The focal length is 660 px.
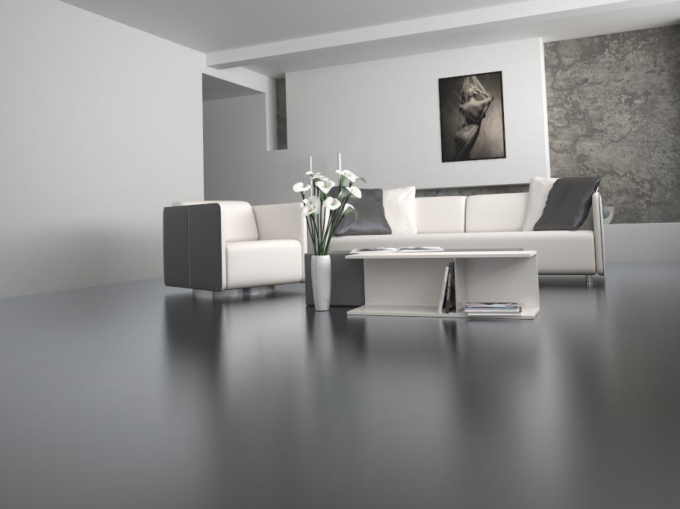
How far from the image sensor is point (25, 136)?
17.2ft

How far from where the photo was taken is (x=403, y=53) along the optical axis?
25.1 ft

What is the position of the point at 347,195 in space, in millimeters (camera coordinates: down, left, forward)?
(-322, -41, 3569)

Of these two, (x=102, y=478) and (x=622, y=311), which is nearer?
(x=102, y=478)

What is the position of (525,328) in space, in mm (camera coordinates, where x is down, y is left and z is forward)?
(324, -822, 2974)

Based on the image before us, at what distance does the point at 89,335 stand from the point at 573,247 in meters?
3.38

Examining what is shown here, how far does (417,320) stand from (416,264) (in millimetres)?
502

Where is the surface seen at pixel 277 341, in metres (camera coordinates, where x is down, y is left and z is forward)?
(0.36, 0.26, 2.84)

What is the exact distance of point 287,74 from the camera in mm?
8460

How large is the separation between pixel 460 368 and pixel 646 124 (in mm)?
5849

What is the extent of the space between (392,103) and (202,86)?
94.1 inches

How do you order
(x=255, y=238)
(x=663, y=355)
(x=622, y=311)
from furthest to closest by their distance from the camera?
(x=255, y=238) > (x=622, y=311) > (x=663, y=355)

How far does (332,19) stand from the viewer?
624cm

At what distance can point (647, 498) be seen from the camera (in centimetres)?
119

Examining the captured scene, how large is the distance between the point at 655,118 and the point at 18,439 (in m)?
7.01

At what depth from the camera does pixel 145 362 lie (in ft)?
8.20

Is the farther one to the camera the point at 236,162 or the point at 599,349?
the point at 236,162

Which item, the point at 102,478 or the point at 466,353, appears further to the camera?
the point at 466,353

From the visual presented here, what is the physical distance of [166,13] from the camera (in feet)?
19.5

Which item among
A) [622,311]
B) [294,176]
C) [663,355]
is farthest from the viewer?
[294,176]

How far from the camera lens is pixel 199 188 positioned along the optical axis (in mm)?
7335

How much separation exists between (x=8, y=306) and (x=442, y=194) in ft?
16.5

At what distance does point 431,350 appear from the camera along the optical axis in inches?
100
